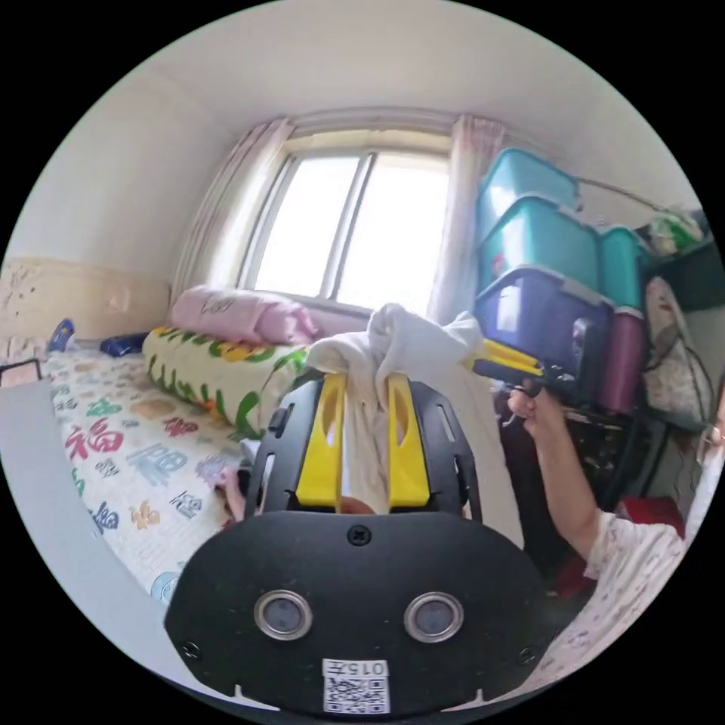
Of the point at column 200, row 214 and the point at column 199, row 344, the one farther from the camera is the point at column 200, row 214.
Measured point to point, the point at column 337, row 224 and the point at column 205, row 328 are 1.74 m apart.
In this image, the depth of the point at column 205, row 328 is roughly 1.15 m.
The z-distance from the camera to the point at column 232, row 211 is 1.68 m.
The point at column 332, row 202 appears at a camera distance of 1.99 m.
The distance between the lens and the point at column 492, row 223 is 1.05 m.
